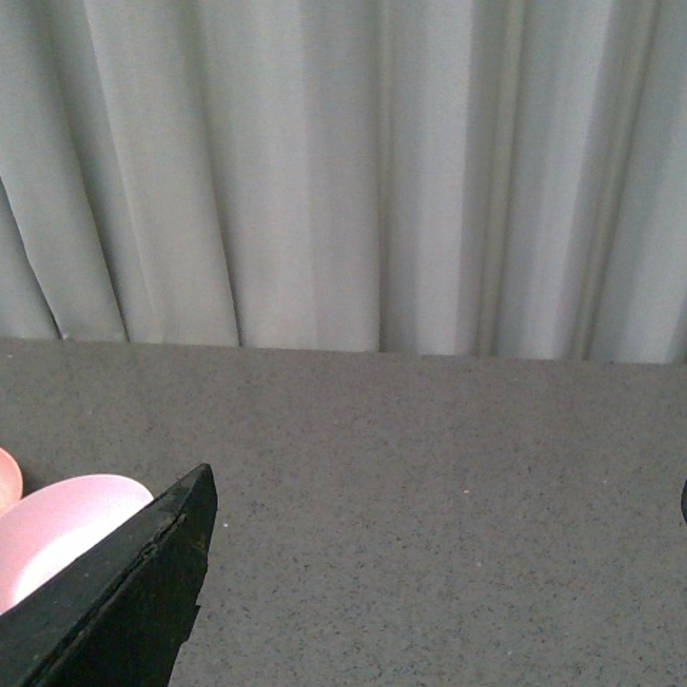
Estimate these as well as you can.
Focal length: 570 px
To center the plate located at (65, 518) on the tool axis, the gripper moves 259 mm to the left and 259 mm down.
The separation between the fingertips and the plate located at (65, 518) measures 434 mm.
